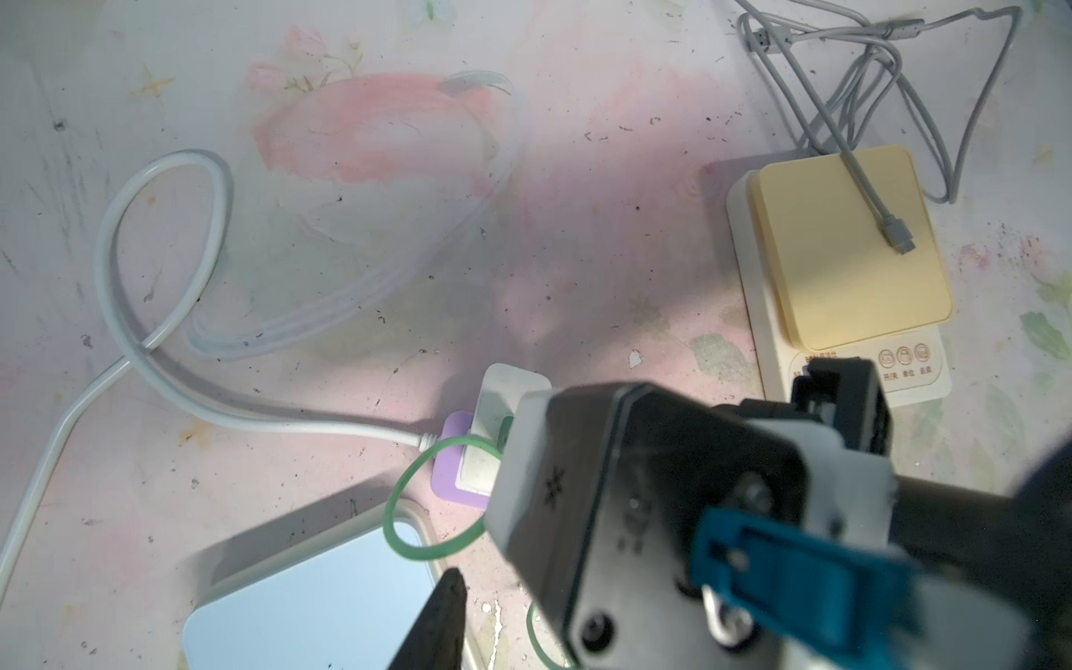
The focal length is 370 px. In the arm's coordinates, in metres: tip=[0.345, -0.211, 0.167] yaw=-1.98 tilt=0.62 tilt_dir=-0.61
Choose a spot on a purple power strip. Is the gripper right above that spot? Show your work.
Purple power strip: at (455, 426)
Where the gripper would land: (524, 571)
Error right in the picture ≈ -0.022 m
Error up in the picture ≈ 0.031 m
Picture right, in the arm's axes = (cos(yaw), sin(yaw)) = (cos(-1.98), sin(-1.98)) = (-0.398, -0.917)
Picture up, in the arm's axes = (-sin(yaw), cos(yaw)) = (0.917, -0.398)
Move = error right · picture right + error up · picture up = -0.022 · (-0.398, -0.917) + 0.031 · (0.917, -0.398) = (0.037, 0.008) m
New position = tip + move = (0.345, -0.211) + (0.037, 0.008) = (0.382, -0.203) m
Length of the move = √(0.037² + 0.008²) = 0.038 m
Lined up (within 0.02 m)? 0.038 ≥ 0.02, so no
